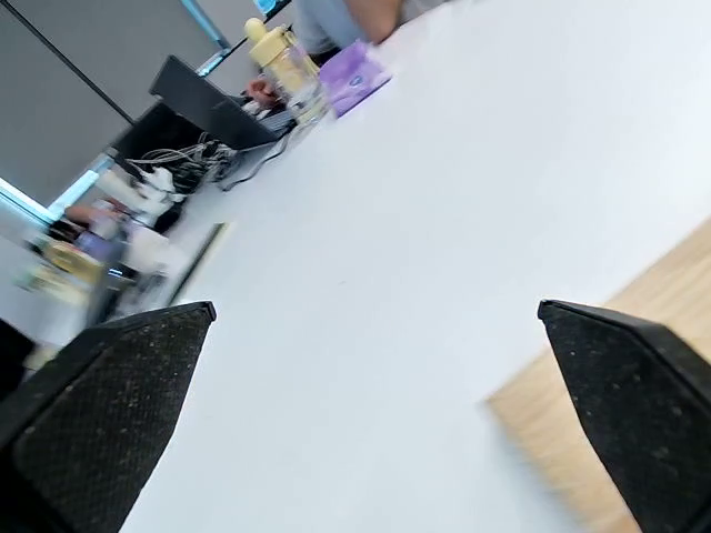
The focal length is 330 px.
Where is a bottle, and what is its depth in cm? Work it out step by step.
Pixel: (290, 69)
Edge pixels: (270, 79), (306, 54)
Size in the image = sqrt((306 - 270)^2 + (79 - 54)^2) = 44 px
Actual size ≈ 8.2 cm
Depth = focal length * actual size / size in the image = 330 * 8.2 / 44 = 61.5 cm
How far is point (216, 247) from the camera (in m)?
0.570
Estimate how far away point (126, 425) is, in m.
0.063
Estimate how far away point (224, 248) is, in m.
0.540
